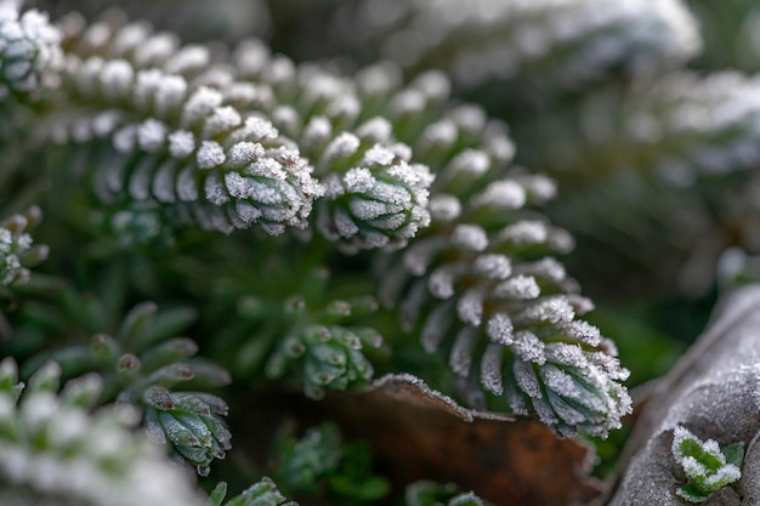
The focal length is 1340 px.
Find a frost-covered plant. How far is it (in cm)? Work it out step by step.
Location: (147, 374)
Edge pixels: (60, 301), (230, 442)
Apparent size = √((230 − 60)² + (442 − 301)²) = 221 px
True size ≈ 2.6 cm
Distance = focal length × true size ÷ apparent size = 1340 × 2.6 ÷ 221 = 15.8 cm
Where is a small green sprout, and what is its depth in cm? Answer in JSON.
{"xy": [704, 465], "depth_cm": 14.8}
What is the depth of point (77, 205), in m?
0.177
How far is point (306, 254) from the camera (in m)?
0.180
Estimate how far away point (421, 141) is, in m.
0.181
